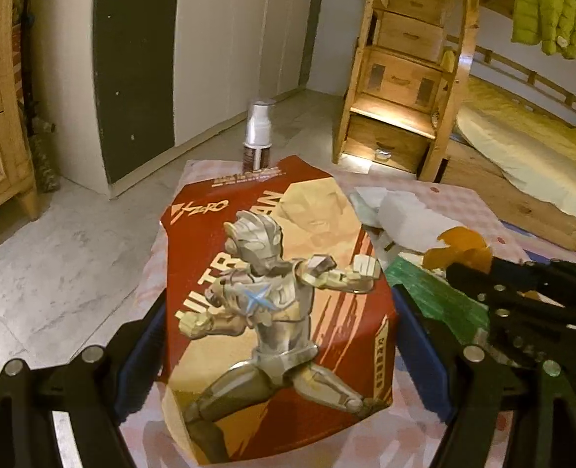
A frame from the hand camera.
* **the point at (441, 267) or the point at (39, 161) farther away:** the point at (39, 161)
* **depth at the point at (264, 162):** 35.4 cm
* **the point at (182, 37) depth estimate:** 92.3 cm
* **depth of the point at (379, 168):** 142.1 cm
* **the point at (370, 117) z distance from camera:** 132.5 cm
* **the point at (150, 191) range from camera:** 103.2 cm
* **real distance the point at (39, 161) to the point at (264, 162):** 106.8 cm
